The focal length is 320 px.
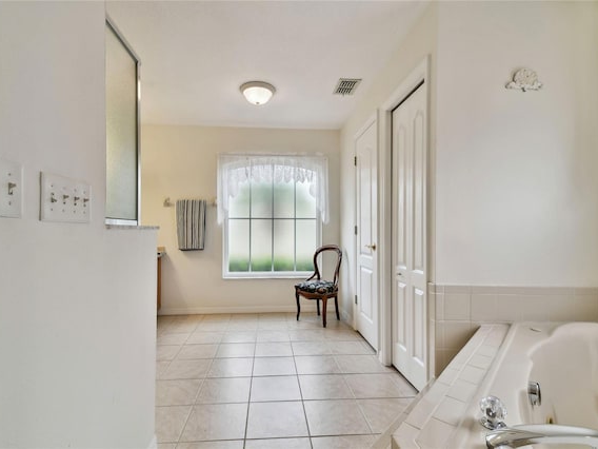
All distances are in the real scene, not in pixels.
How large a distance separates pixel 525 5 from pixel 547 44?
25 cm

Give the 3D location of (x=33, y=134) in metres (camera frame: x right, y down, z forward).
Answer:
(-0.65, -0.22, 0.79)

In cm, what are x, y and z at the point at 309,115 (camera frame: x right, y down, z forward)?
(13, -134, 388)

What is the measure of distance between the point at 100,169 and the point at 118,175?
38 centimetres

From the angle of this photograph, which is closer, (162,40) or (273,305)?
(162,40)

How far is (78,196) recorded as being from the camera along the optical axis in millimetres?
986

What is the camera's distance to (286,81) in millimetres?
3001

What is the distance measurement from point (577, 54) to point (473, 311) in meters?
1.59

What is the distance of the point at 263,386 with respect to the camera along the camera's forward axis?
7.49 feet

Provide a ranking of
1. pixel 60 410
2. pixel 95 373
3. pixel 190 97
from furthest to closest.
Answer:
pixel 190 97 > pixel 95 373 > pixel 60 410

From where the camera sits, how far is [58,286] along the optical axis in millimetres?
881

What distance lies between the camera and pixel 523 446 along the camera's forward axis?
0.79 meters

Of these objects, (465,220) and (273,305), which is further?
(273,305)

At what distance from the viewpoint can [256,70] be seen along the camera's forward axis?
9.12ft

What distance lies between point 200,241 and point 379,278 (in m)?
2.46

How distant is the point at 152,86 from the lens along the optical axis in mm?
3113

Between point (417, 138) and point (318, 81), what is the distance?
1.31 metres

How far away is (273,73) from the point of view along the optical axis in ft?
9.30

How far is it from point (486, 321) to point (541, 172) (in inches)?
36.0

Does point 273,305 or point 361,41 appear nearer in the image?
point 361,41

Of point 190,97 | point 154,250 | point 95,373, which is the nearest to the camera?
point 95,373

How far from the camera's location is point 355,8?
2012 mm

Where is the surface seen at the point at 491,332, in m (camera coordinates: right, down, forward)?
(1.02, 0.57, 1.66)
